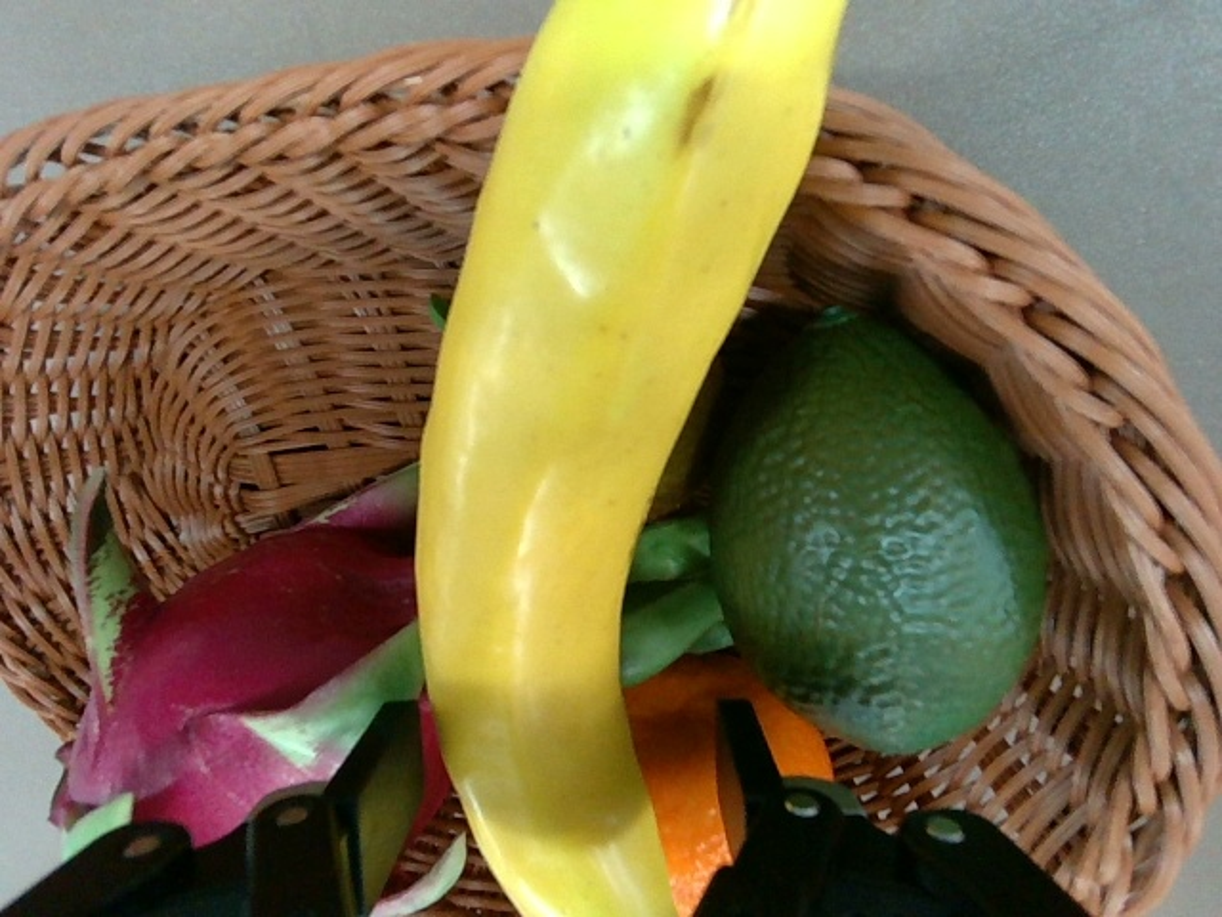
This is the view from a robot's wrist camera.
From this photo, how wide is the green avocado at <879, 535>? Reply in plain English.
A gripper closing on the green avocado at <879, 535> needs an opening of about 7.0 centimetres.
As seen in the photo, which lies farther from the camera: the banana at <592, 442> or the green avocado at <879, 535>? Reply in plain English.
Out of the banana at <592, 442> and the green avocado at <879, 535>, the one further from the camera is the green avocado.
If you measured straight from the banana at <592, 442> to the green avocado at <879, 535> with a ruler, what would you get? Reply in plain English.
A string stretched from the banana at <592, 442> to the green avocado at <879, 535> would measure 5.4 centimetres.
